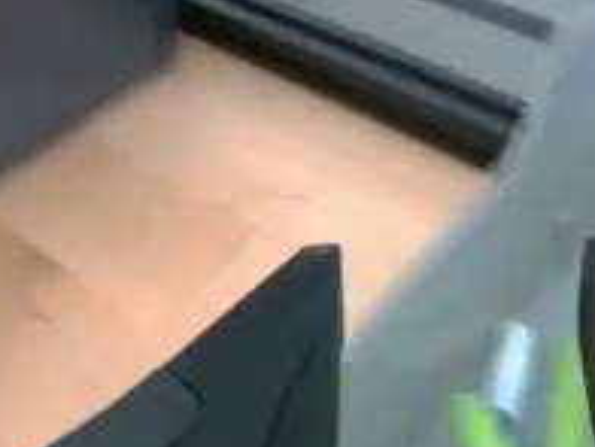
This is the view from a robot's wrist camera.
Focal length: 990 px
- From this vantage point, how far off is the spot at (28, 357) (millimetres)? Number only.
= 292
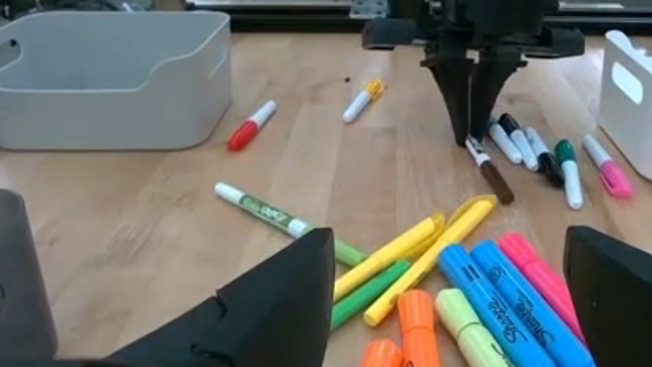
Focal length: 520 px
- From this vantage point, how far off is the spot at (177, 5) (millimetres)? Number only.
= 649
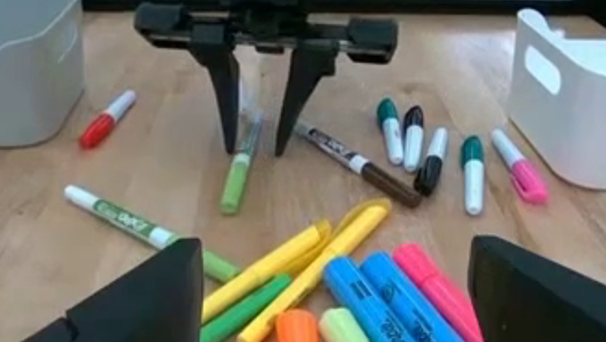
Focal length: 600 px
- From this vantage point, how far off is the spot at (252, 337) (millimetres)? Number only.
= 281
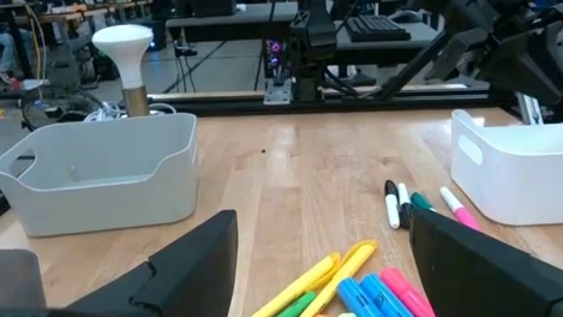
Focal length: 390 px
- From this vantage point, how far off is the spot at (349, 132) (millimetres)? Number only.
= 653
